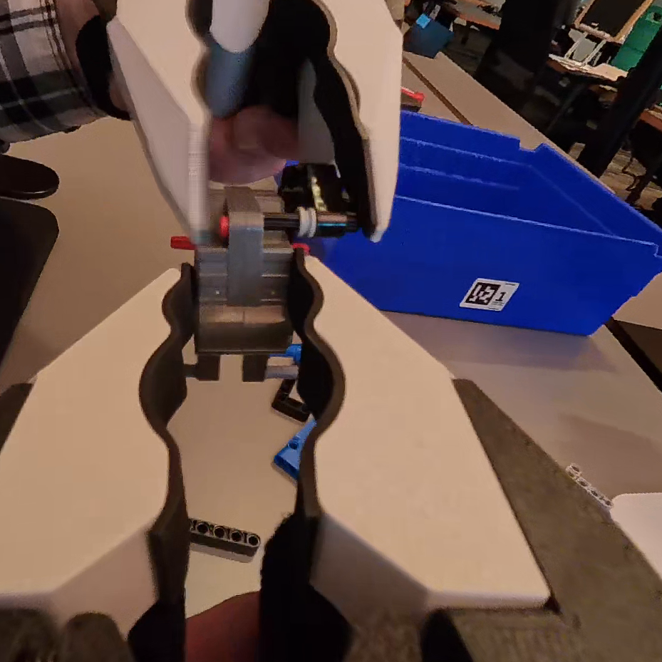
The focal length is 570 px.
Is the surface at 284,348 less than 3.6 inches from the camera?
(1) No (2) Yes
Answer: (1) No
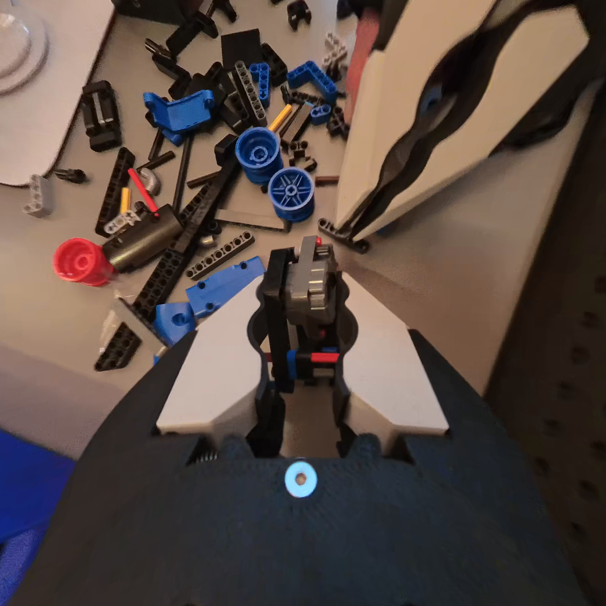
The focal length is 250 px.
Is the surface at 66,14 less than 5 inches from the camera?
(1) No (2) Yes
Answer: (1) No
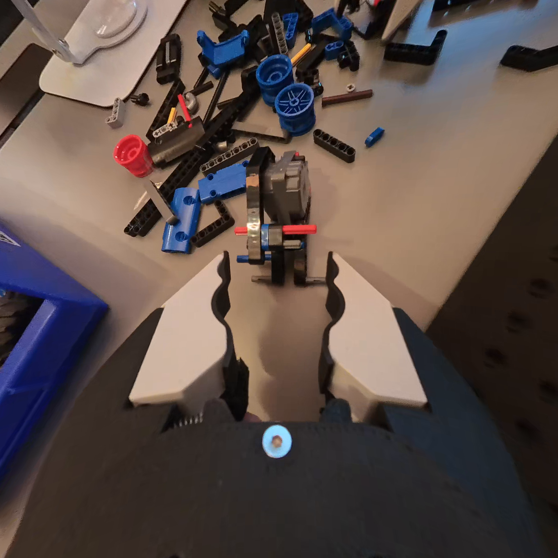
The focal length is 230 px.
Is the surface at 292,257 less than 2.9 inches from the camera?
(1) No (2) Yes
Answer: (1) No
